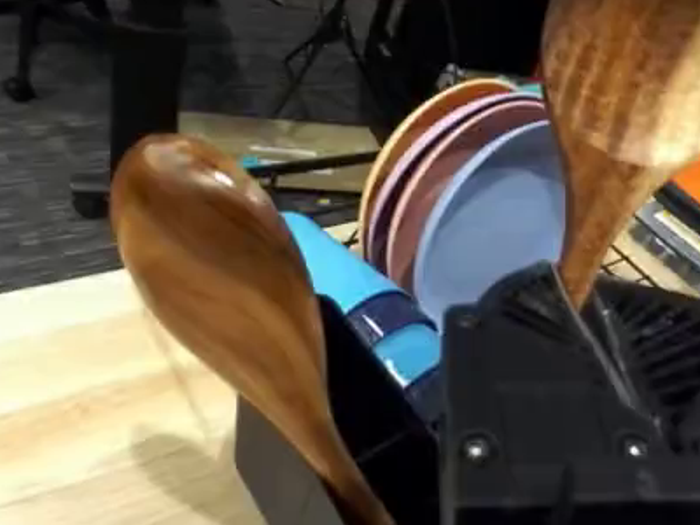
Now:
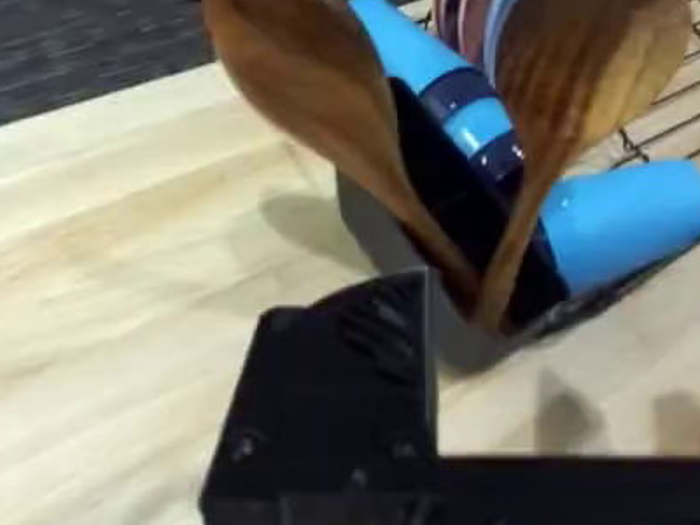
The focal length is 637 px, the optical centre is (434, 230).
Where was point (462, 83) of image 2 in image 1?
[392, 306]
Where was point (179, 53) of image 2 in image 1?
[58, 268]
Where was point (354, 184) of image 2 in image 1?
[262, 420]
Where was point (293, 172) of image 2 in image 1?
[178, 404]
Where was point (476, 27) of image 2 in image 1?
[407, 248]
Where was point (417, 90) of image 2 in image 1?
[345, 310]
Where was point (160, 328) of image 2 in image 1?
out of view
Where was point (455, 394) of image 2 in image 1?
out of view
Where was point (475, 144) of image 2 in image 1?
[406, 375]
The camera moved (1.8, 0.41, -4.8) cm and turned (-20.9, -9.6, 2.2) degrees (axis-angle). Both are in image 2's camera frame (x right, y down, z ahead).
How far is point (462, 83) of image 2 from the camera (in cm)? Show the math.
Match in image 1: (392, 306)
Lens distortion: small
Without the rotation = (392, 306) rotated by (20.9, 9.6, -2.2) degrees = (499, 69)
Shift in x = 499 − 462 = 37 px
Pixels from centre = 499 − 434 = 65 px
Depth = (focal length × move right − pixels from centre × move ahead) / shift = (637 × 1.8 − 65 × (-4.8)) / 37 = (1146.6 − (-312)) / 37 = 1458.6 / 37 = 39.4 cm
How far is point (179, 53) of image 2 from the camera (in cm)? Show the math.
Match in image 1: (58, 268)
Lens distortion: small
Without the rotation = (58, 268) rotated by (20.9, 9.6, -2.2) degrees = (176, 48)
Shift in y = 48 − 53 = -5 px, too small to triangulate
Estimated depth ≈ 159.6 cm
